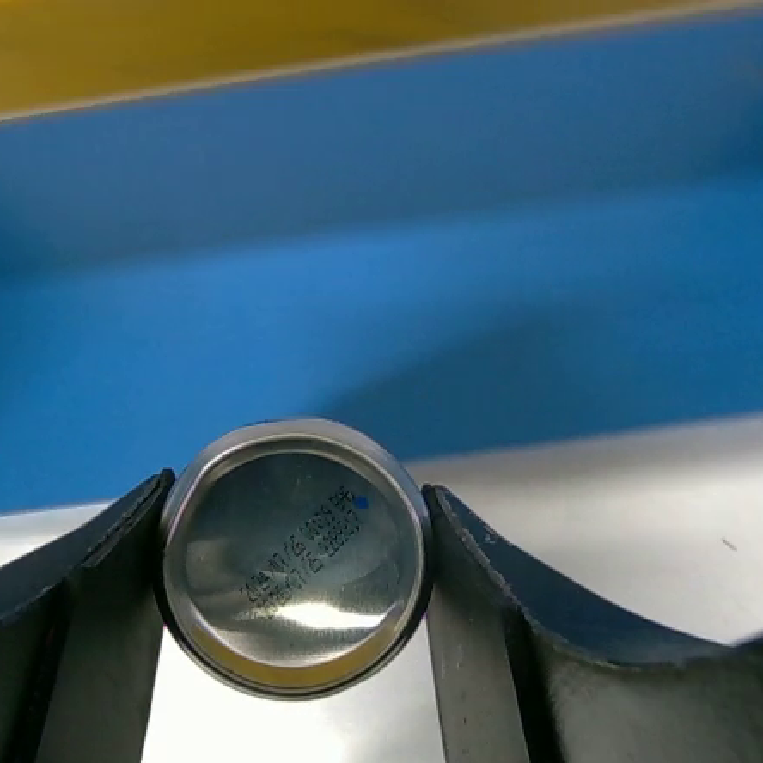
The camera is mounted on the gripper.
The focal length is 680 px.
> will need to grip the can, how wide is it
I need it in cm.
4.9 cm
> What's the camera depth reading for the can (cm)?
12.5 cm
